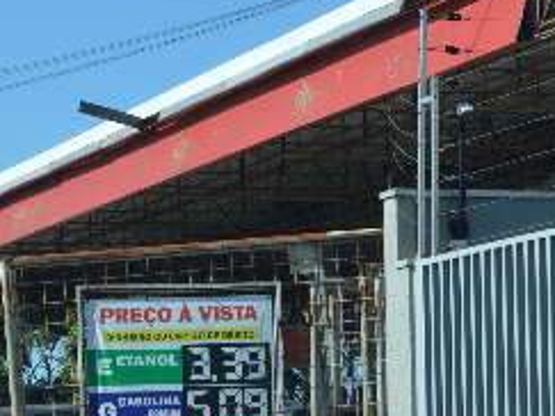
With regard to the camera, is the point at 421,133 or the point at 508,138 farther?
the point at 508,138

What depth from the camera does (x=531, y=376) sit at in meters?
12.6

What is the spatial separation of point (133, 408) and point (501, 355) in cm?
286

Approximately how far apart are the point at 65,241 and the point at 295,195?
5.11 metres

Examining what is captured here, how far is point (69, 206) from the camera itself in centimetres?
3138

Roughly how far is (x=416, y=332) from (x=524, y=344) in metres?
1.27

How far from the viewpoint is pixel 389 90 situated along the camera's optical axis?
22397mm

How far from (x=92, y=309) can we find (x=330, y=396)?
203cm

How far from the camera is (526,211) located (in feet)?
47.4

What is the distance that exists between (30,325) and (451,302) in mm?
5457

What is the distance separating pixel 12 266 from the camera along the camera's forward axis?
15.3 meters

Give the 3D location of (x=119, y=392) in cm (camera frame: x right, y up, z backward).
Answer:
(-103, -120, -1461)

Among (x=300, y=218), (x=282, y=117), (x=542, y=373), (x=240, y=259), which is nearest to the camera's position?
(x=542, y=373)

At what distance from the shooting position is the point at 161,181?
28.3 meters

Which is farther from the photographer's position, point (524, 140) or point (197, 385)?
point (524, 140)

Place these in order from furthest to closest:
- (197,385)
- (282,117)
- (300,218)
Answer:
(300,218) → (282,117) → (197,385)

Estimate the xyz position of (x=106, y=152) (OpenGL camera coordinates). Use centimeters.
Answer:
(-228, 75, -2979)

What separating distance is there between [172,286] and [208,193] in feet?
51.6

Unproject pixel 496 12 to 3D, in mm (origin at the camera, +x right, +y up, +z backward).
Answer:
(1961, 1748, -20327)

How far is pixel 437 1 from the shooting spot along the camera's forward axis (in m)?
21.1

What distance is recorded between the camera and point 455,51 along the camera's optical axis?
20622 mm

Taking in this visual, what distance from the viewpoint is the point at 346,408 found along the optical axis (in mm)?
15581

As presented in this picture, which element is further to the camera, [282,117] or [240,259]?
[282,117]
